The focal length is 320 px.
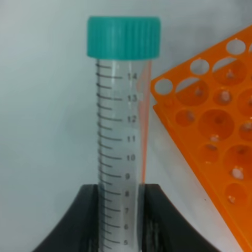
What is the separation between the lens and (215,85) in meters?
0.253

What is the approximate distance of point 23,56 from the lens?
356 millimetres

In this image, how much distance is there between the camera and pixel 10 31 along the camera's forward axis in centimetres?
36.7

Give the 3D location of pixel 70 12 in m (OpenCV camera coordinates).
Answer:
(-0.063, -0.127, 0.356)

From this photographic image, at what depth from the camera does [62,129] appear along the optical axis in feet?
1.070

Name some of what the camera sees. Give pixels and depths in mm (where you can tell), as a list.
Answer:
- rack (224, 130): 251 mm
- tube (122, 136)

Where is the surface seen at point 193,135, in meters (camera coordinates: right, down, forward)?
(0.051, 0.007, 0.246)

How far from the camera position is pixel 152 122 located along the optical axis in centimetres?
30.5

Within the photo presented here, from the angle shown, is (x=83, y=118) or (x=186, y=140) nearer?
(x=186, y=140)

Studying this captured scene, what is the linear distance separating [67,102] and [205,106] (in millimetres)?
149

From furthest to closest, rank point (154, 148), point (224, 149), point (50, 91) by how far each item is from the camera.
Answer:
point (50, 91), point (154, 148), point (224, 149)

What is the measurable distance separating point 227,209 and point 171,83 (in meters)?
0.107

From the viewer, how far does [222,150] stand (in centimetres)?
24.1

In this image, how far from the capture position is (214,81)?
254 millimetres

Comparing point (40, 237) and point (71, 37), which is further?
point (71, 37)

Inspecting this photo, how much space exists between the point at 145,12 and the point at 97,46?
0.268 m

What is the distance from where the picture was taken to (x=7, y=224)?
11.1 centimetres

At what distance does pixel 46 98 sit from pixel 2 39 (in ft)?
0.318
